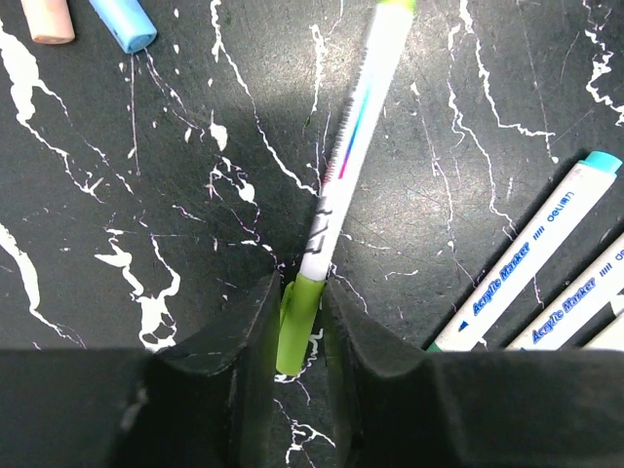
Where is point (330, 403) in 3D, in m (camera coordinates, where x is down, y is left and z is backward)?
(0.031, -0.005, -0.072)

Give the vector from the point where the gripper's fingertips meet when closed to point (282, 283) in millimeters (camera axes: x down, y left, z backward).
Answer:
(-1, 7, -1)

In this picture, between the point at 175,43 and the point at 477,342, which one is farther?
the point at 477,342

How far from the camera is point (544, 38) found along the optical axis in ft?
0.42

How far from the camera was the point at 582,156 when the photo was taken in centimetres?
13.8

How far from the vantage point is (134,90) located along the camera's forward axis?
0.13 m

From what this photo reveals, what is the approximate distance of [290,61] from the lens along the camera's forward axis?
0.418 ft

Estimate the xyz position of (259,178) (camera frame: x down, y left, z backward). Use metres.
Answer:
(-0.021, 0.016, -0.138)

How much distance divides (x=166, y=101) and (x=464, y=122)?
0.10m

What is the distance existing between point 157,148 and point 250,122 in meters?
0.03

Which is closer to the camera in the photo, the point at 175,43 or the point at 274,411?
the point at 175,43

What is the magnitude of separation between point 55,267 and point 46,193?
0.03 m

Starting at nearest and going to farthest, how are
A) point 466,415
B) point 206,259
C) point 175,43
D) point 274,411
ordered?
point 466,415 < point 175,43 < point 206,259 < point 274,411

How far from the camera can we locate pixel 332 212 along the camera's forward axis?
5.18 inches

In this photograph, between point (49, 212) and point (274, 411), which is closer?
point (49, 212)

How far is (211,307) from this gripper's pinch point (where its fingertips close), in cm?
3.7

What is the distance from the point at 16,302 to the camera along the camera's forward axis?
0.15m

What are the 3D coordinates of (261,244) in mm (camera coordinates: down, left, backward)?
(3, 16, -145)

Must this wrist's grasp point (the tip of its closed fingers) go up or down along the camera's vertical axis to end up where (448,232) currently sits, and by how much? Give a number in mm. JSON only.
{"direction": "up", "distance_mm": 20}

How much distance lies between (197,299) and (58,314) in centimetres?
5.7

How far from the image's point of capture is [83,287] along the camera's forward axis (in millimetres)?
149

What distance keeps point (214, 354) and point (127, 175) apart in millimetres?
90

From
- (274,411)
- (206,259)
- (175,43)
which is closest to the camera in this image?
(175,43)

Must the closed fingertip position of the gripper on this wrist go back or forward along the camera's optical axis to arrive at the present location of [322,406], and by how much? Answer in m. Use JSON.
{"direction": "forward", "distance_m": 0.018}

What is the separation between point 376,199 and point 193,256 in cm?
7.3

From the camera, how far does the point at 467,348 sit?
0.15 meters

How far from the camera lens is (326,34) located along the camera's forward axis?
0.411 ft
